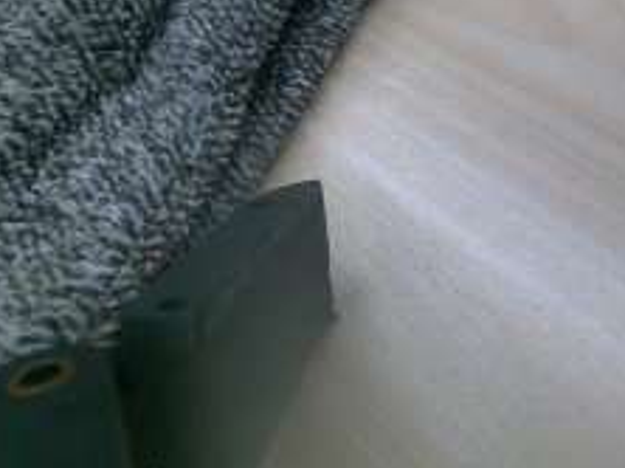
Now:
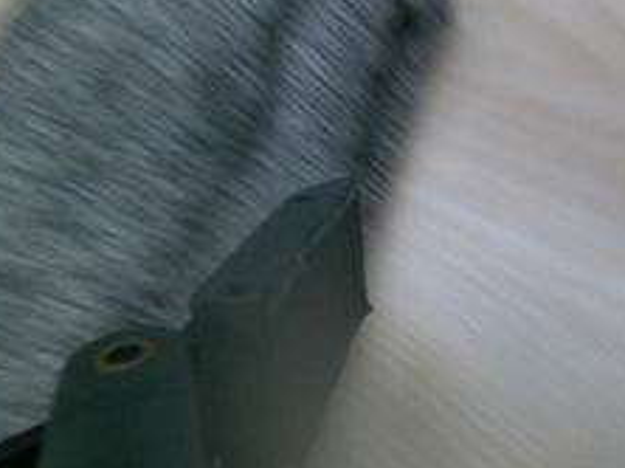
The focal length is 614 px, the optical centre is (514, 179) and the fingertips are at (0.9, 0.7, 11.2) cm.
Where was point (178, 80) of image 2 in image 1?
out of view
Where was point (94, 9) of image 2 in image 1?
out of view
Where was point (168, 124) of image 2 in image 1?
[33, 14]
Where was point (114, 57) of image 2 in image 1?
out of view
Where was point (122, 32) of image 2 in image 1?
out of view
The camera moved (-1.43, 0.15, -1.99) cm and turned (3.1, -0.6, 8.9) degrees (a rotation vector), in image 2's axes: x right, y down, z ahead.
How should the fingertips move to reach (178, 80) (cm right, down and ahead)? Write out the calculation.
Match in image 1: out of view, so can't triangulate
Estimated depth ≈ 13.5 cm
Right of the camera = (x − centre x) × depth / focal length = (178 − 514) × 13.5 / 614 = -7.4 cm
Down from the camera = (y − centre y) × depth / focal length = (80 − 179) × 13.5 / 614 = -2.2 cm
From the fingertips = (right, down, depth) − fingertips = (-7.4, -2.2, 13.5) − (0.9, 0.7, 11.2) = (-8.3, -2.9, 2.3) cm
Between the fingers? no
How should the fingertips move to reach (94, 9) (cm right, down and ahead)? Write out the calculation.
Match in image 1: out of view, so can't triangulate
Estimated depth ≈ 14.5 cm
Right of the camera = (x − centre x) × depth / focal length = (94 − 514) × 14.5 / 614 = -9.9 cm
Down from the camera = (y − centre y) × depth / focal length = (9 − 179) × 14.5 / 614 = -4.0 cm
From the fingertips = (right, down, depth) − fingertips = (-9.9, -4.0, 14.5) − (0.9, 0.7, 11.2) = (-10.8, -4.7, 3.3) cm
Between the fingers? no
